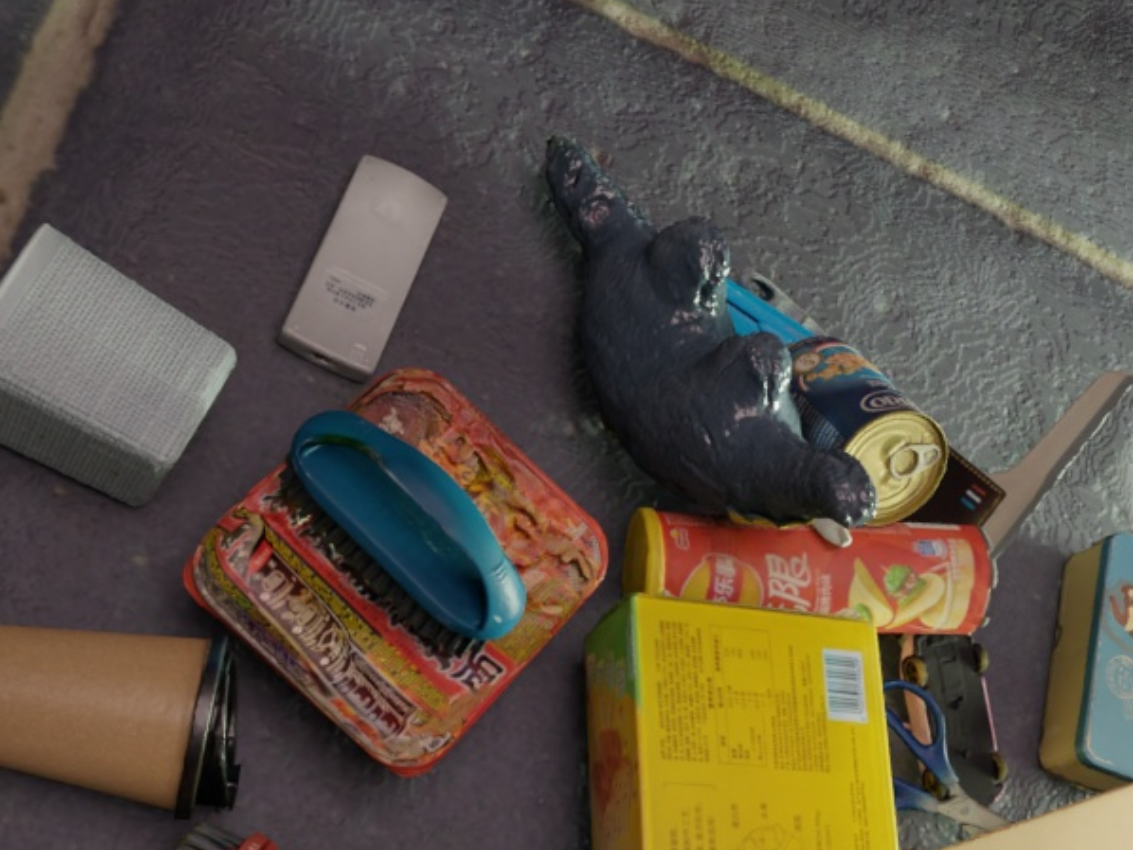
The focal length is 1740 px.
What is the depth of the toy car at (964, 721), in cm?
109.5
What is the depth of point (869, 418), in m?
1.011
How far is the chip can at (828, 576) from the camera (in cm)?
103.5
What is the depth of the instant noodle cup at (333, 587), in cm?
92.9
